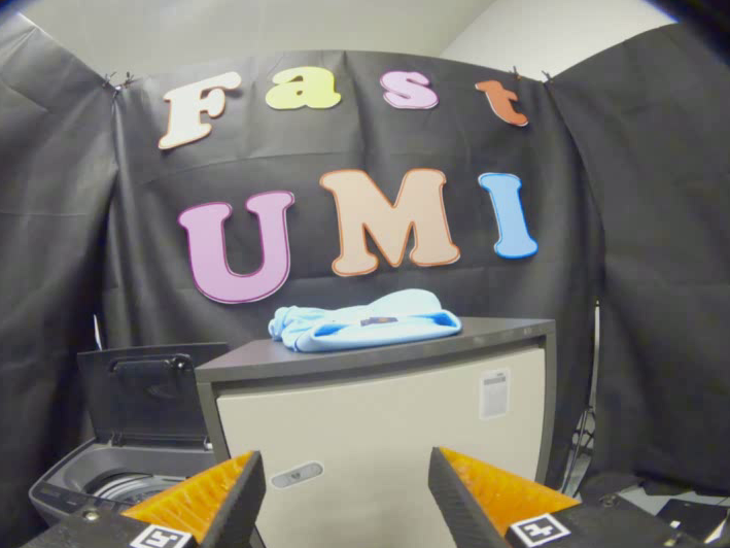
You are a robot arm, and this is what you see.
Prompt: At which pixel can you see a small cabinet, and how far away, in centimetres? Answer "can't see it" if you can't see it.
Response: (393, 489), 28.9 centimetres

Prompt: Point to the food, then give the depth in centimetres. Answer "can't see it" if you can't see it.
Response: can't see it

